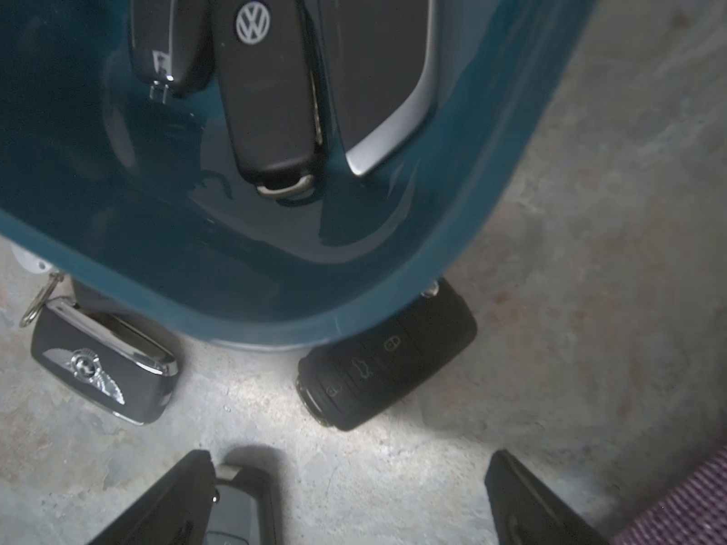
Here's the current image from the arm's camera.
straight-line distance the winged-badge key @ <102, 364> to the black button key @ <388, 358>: 12.4 centimeters
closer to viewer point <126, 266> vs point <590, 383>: point <126, 266>
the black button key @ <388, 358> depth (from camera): 10.6 centimeters
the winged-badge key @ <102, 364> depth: 12.6 centimeters
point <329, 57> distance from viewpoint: 10.6 centimeters
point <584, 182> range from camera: 10.9 centimeters
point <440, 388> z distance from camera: 12.1 centimeters
